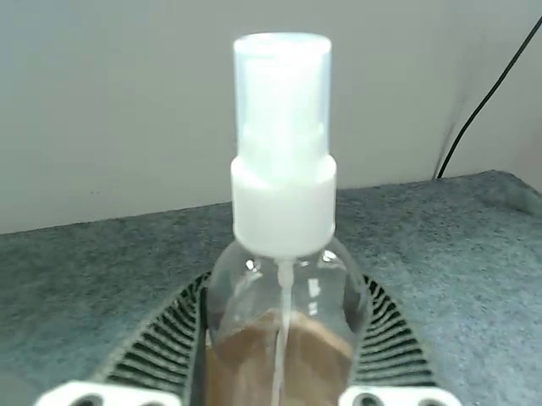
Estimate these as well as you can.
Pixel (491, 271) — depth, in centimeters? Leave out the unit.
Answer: 26.1
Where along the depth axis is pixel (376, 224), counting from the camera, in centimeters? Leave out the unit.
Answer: 30.3
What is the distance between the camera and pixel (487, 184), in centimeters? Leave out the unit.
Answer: 37.6
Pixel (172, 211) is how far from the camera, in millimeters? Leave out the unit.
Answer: 303
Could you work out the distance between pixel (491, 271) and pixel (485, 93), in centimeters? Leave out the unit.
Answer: 17.8
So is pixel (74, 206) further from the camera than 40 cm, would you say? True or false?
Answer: False.
